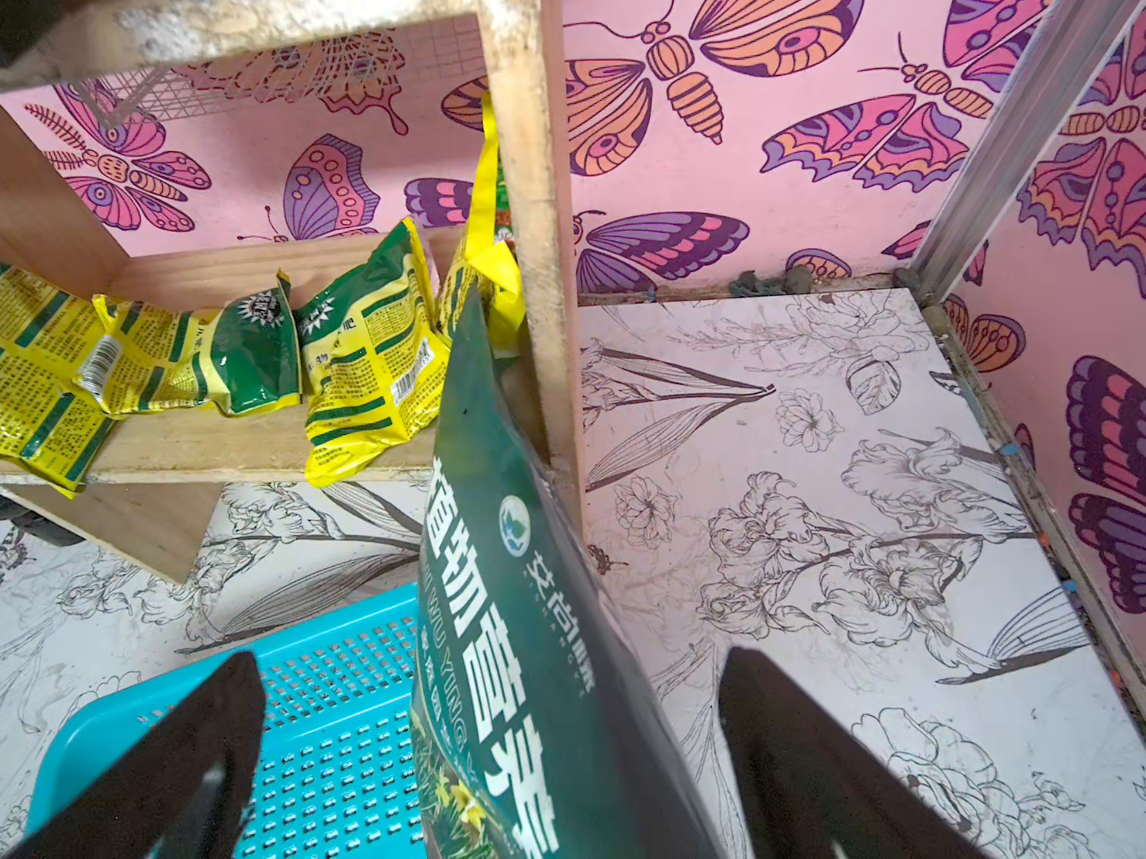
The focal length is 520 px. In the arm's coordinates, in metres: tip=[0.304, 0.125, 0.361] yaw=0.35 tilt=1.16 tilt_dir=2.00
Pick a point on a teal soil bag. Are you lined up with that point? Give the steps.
Teal soil bag: at (552, 770)
Where the gripper would land if lowered straight down: (543, 743)
Offset right in the image ≈ 0.002 m
Offset up in the image ≈ -0.006 m
Image right, in the arm's axes = (cos(yaw), sin(yaw)) = (cos(0.35), sin(0.35)) = (0.939, 0.343)
Image up, in the arm's axes = (-sin(yaw), cos(yaw)) = (-0.343, 0.939)
Move = offset right × image right + offset up × image up = 0.002 × (0.939, 0.343) + (-0.006) × (-0.343, 0.939) = (0.004, -0.005) m
Goal = tip + move = (0.304, 0.125) + (0.004, -0.005) = (0.308, 0.120) m
Length of the move = √(0.004² + (-0.005)²) = 0.006 m
Lined up (within 0.02 m)? 0.006 < 0.02, so yes
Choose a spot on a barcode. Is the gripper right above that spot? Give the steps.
Barcode: at (402, 388)
Where the gripper would land if lowered straight down: (543, 743)
Offset right in the image ≈ -0.070 m
Offset up in the image ≈ 0.154 m
Image right, in the arm's axes = (cos(yaw), sin(yaw)) = (cos(0.35), sin(0.35)) = (0.939, 0.343)
Image up, in the arm's axes = (-sin(yaw), cos(yaw)) = (-0.343, 0.939)
Move = offset right × image right + offset up × image up = -0.070 × (0.939, 0.343) + 0.154 × (-0.343, 0.939) = (-0.119, 0.121) m
Goal = tip + move = (0.304, 0.125) + (-0.119, 0.121) = (0.185, 0.246) m
Length of the move = √((-0.119)² + 0.121²) = 0.170 m
Lined up (within 0.02 m)? 0.170 ≥ 0.02, so no
